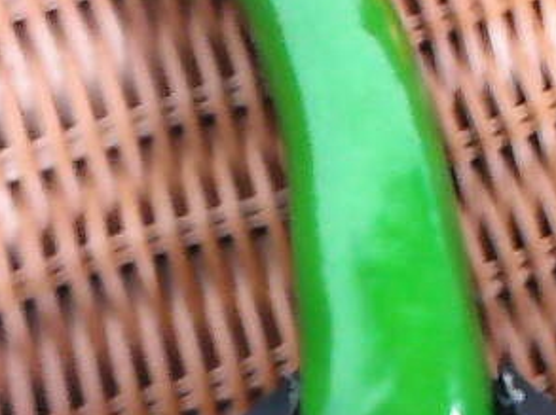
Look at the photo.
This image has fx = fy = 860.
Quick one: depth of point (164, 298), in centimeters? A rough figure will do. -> 15
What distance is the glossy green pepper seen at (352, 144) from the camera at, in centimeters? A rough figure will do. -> 11
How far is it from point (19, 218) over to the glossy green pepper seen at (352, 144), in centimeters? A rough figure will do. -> 7
